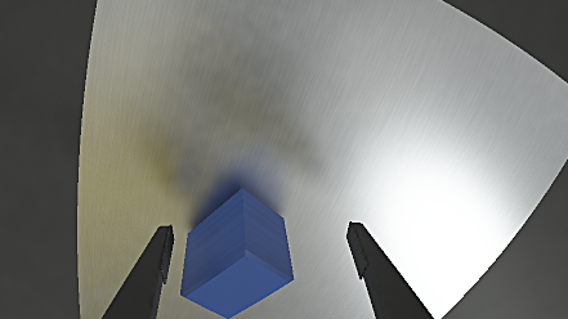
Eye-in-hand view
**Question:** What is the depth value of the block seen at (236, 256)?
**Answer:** I'd estimate 13.0 cm.

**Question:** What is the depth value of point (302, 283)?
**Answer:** I'd estimate 20.5 cm.

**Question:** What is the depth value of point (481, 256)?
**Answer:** I'd estimate 21.9 cm.

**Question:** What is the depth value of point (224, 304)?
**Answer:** I'd estimate 14.4 cm.

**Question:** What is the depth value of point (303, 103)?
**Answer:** I'd estimate 14.4 cm.

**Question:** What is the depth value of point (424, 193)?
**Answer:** I'd estimate 17.9 cm.

